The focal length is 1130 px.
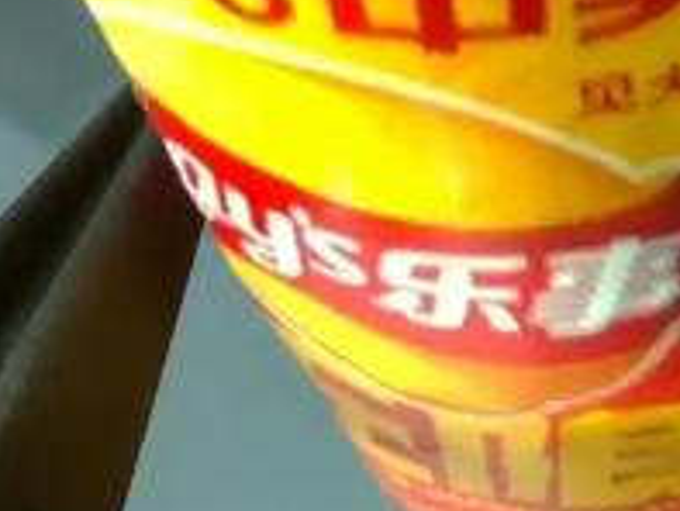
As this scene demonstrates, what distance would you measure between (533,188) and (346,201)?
1.1 centimetres

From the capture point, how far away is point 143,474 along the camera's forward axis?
9.92 inches

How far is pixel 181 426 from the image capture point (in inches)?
10.06

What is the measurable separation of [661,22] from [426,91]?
0.040 ft

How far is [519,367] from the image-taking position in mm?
84

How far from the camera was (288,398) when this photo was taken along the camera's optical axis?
0.832ft

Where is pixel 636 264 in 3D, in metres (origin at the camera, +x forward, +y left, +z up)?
(0.071, -0.019, -0.001)

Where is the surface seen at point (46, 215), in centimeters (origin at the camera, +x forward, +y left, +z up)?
(9.9, 2.3, 0.4)

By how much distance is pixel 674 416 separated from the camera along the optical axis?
93 mm

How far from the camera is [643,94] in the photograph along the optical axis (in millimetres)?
57

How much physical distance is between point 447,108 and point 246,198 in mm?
21

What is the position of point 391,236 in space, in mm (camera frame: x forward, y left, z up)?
(71, -3, 1)

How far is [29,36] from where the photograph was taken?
324mm

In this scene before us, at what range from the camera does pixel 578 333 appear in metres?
0.078

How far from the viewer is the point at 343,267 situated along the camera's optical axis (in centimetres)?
7.7
